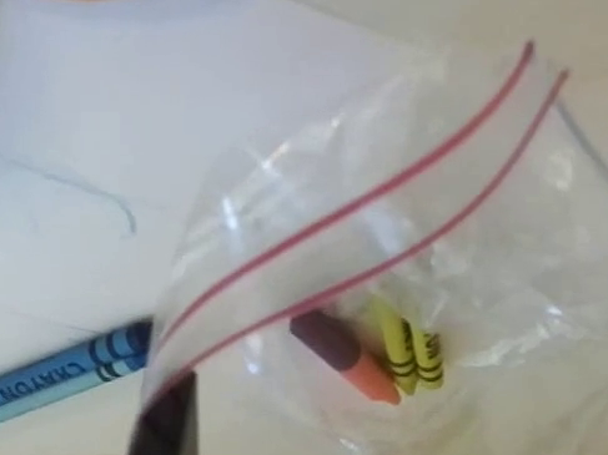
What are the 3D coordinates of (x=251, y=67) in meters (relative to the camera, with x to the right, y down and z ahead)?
(-0.011, -0.031, 0.183)

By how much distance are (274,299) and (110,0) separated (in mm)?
106

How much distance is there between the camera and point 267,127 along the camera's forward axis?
19.7 centimetres

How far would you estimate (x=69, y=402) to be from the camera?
0.961 feet

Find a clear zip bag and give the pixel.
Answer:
(523,267)

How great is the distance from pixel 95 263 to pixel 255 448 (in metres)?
0.125

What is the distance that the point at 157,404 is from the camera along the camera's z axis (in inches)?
5.46

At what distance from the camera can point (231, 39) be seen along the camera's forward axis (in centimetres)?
17.7

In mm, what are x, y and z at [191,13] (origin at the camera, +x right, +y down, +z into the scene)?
(-21, -39, 171)

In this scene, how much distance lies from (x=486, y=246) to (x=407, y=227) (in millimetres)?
23

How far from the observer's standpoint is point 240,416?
30.9 centimetres

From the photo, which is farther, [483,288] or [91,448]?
[91,448]

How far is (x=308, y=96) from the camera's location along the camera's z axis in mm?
190

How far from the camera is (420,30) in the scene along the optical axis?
0.585ft

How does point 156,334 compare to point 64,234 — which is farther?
point 156,334

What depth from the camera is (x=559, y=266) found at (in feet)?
0.804

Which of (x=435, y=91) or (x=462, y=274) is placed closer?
(x=435, y=91)

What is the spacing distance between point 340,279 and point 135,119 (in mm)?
77
